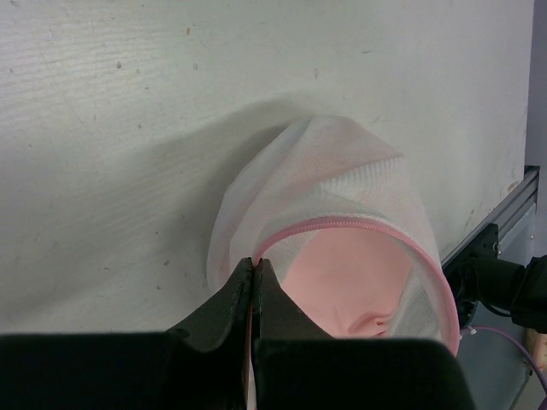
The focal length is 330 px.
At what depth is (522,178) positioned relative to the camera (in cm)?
59.0

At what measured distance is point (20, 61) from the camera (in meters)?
0.144

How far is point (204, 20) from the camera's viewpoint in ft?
0.626

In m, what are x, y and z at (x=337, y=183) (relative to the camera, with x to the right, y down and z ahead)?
(0.028, -0.012, 0.158)

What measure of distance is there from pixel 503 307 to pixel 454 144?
0.213 m

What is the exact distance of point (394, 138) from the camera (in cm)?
32.5

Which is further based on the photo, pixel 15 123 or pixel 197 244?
pixel 197 244

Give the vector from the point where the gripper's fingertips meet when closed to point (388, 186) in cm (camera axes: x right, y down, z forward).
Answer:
(6.5, -3.5, 2.4)

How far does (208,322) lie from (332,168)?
11.1cm

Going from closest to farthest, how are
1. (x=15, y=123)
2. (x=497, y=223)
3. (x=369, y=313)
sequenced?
(x=15, y=123) < (x=369, y=313) < (x=497, y=223)

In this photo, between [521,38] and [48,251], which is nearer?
[48,251]

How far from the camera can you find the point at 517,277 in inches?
16.13

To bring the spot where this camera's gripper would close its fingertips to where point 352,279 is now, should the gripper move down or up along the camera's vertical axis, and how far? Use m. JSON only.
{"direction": "down", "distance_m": 0.022}

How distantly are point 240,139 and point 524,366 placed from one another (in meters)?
0.992

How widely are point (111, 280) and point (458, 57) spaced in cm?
41.5

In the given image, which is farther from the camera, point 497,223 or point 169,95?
point 497,223

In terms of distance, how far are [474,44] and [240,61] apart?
336 mm

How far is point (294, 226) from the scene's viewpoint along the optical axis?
136mm

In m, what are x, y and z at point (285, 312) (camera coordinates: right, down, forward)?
(0.002, 0.027, 0.088)

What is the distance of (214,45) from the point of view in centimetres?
19.7

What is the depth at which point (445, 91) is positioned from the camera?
371 mm

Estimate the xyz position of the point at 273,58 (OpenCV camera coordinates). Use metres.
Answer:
(-0.004, -0.101, 0.224)

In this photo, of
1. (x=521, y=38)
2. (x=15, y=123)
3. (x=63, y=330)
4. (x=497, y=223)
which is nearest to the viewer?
(x=15, y=123)

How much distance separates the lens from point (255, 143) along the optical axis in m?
0.226

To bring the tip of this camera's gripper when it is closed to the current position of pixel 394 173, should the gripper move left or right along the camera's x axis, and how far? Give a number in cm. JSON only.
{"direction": "right", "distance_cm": 7.0}

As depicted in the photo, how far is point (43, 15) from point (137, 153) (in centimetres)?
7.1

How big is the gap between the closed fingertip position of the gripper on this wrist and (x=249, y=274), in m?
0.027
